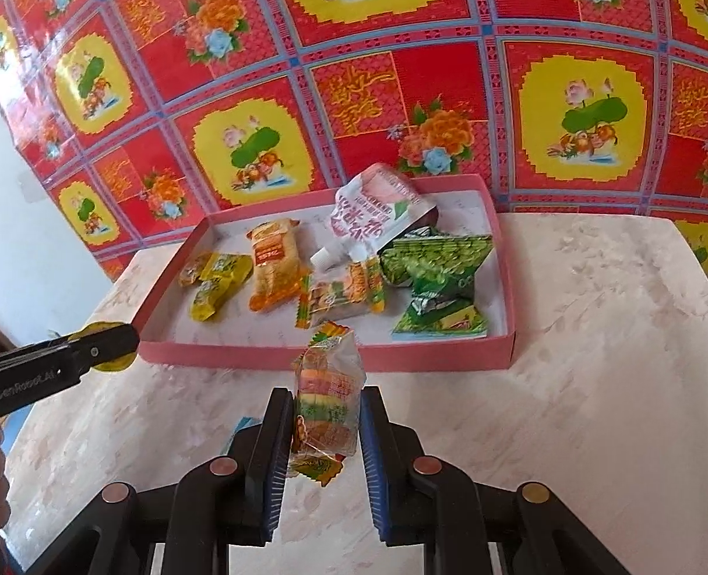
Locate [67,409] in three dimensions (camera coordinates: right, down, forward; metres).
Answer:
(-0.265, 0.112, 0.240)

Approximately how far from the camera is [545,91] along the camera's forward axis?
21.0 cm

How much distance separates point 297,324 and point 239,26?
23.7 cm

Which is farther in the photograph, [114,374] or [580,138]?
[114,374]

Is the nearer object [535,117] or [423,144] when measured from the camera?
[535,117]

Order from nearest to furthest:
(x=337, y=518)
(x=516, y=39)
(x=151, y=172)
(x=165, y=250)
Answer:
(x=337, y=518) → (x=516, y=39) → (x=151, y=172) → (x=165, y=250)

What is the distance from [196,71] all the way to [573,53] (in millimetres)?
300

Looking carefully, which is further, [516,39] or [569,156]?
[569,156]

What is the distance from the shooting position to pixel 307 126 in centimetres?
27.8

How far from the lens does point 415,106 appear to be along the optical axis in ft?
0.82

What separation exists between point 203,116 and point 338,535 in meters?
0.34

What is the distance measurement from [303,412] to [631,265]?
0.25 metres

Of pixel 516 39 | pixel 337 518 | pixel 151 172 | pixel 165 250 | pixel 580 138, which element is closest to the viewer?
pixel 337 518

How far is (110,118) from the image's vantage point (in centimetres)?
28.4

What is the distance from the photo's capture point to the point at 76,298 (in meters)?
0.62

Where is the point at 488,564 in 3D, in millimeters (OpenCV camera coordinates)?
(24, 47, 45)

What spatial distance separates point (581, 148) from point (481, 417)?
0.735 ft

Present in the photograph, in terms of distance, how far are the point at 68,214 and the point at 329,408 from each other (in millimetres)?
533

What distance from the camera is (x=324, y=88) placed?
0.823ft

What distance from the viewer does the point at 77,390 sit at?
0.840 feet

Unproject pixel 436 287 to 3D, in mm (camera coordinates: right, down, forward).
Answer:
(45, 0, 192)

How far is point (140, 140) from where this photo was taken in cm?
30.3

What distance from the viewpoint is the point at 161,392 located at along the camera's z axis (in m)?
0.23
